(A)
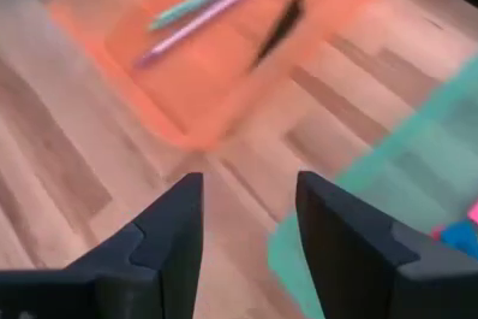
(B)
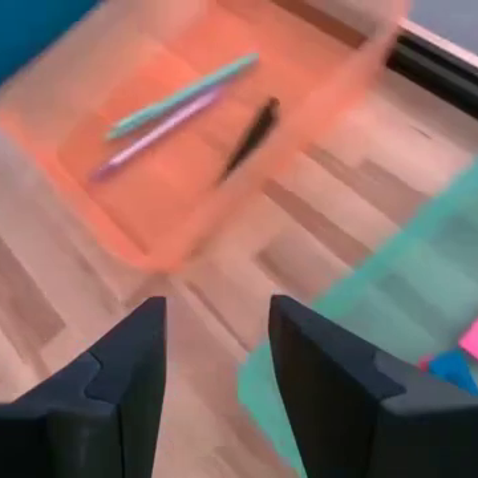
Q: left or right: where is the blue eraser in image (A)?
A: Right
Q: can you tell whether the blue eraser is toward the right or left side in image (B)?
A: Right
